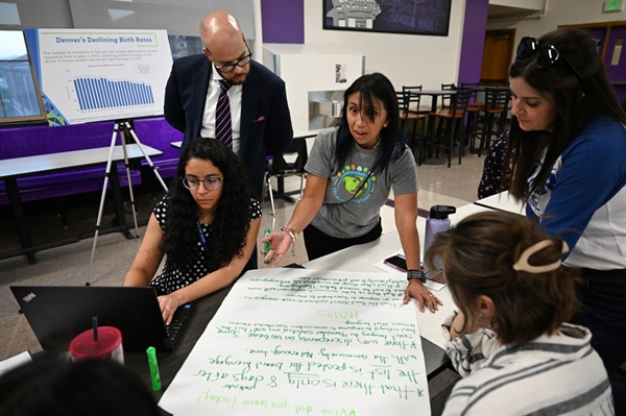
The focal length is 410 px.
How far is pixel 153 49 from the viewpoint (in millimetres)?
3605

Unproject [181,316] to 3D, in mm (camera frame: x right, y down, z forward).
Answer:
(-353, 290, 1088)

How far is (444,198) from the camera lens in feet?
14.9

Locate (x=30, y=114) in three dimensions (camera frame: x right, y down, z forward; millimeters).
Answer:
(-2825, -940, 4070)

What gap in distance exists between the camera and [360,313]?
3.65 feet

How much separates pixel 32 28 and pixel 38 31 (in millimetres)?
644

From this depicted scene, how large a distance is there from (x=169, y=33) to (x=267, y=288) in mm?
4022

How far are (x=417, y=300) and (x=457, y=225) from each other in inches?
18.2

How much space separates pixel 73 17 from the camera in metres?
3.79

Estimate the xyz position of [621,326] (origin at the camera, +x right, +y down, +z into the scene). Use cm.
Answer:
(78, 30, 103)

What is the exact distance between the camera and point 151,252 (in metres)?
1.40

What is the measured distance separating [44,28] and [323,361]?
3957mm

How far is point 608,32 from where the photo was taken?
8.34 m

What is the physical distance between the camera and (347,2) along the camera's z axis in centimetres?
580

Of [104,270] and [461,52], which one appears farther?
[461,52]

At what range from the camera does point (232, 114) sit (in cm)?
195

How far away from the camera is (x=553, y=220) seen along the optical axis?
0.94 metres

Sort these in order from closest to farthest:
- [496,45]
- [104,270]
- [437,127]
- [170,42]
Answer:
[104,270]
[170,42]
[437,127]
[496,45]

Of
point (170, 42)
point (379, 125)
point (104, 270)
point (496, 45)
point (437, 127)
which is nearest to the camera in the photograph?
point (379, 125)

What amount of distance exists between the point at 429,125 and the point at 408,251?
211 inches

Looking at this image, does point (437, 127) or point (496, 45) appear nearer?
point (437, 127)

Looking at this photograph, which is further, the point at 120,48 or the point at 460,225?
the point at 120,48

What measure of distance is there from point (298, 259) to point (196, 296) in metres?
1.99
